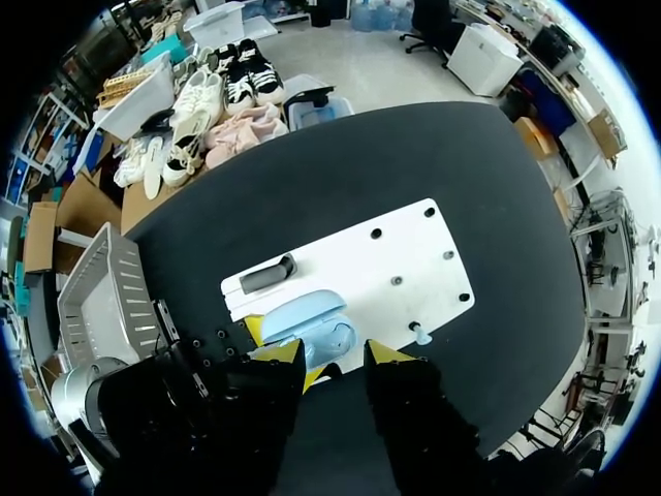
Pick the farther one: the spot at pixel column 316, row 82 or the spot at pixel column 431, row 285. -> the spot at pixel column 316, row 82
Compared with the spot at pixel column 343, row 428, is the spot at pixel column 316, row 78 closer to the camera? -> nope
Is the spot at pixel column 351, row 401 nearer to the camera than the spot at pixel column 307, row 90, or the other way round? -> the spot at pixel column 351, row 401
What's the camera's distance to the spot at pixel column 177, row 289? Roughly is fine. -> roughly 25 centimetres
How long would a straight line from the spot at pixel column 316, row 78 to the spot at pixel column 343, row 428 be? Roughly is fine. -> roughly 189 centimetres
